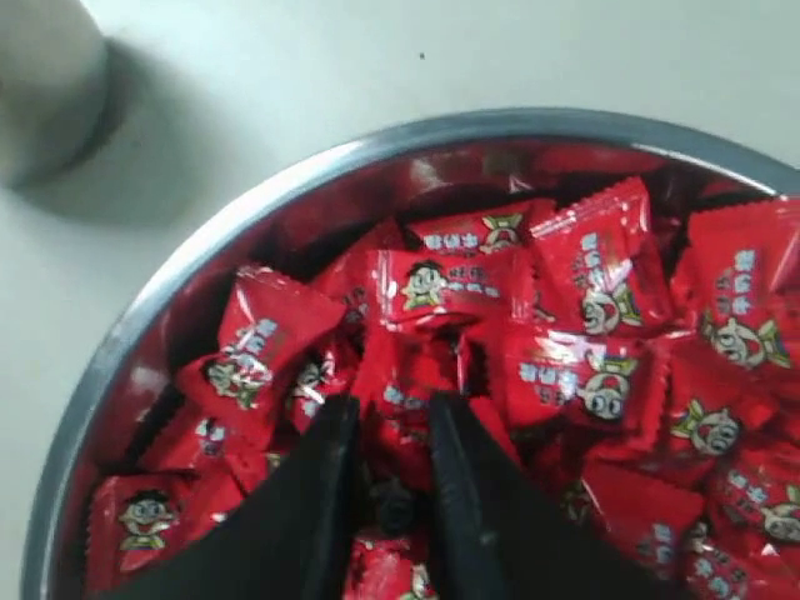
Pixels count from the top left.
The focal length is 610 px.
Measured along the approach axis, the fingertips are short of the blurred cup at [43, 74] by 7.1 cm.
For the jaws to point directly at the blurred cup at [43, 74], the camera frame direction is up.
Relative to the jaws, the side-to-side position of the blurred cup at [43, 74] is 9.2 cm left.
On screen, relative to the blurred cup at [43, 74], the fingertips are lower.
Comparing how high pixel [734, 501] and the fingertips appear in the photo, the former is lower.
